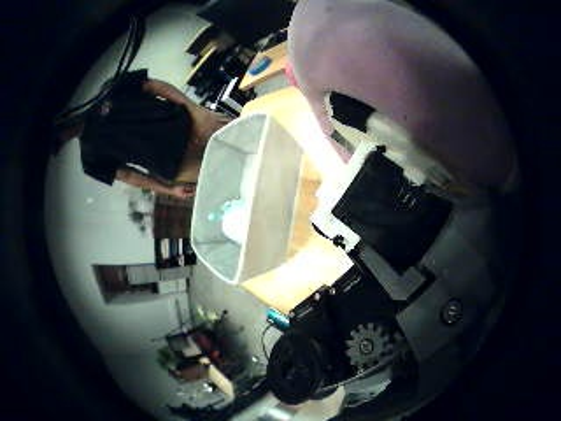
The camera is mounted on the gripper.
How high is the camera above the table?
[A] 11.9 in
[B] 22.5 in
A
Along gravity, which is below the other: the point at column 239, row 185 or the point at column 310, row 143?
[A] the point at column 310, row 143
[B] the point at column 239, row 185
A
